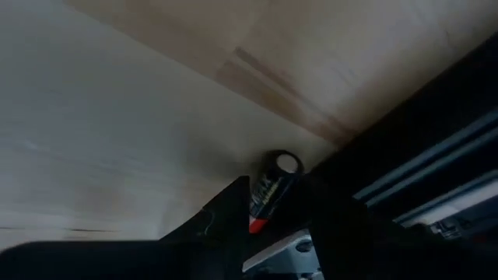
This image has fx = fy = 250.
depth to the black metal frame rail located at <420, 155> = 10.0 centimetres.
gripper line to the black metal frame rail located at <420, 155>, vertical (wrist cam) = 1.5 centimetres up.
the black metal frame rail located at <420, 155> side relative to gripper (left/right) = Right.
